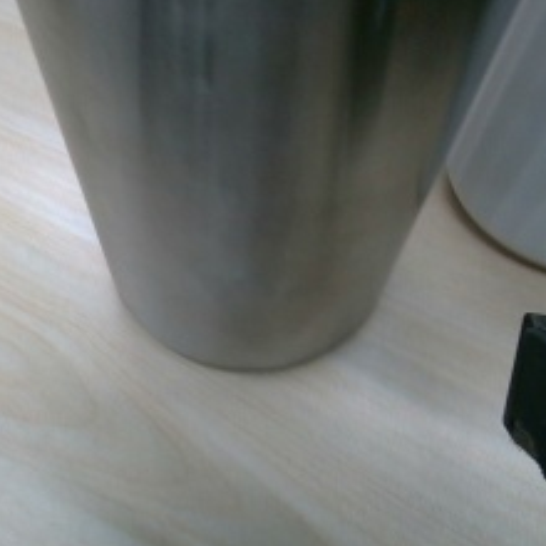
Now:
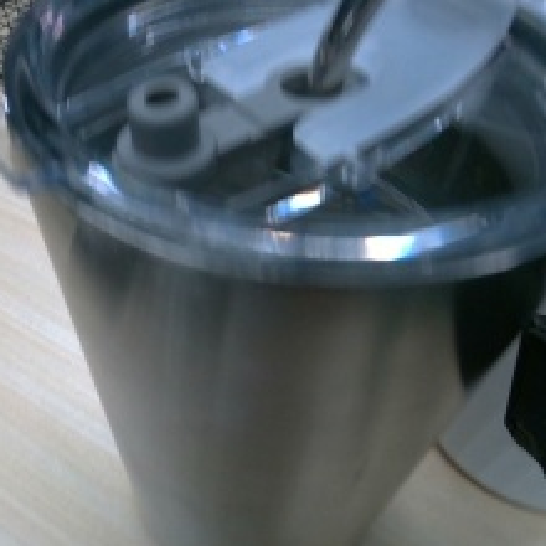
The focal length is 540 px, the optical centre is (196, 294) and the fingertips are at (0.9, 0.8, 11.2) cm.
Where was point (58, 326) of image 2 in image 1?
[42, 126]
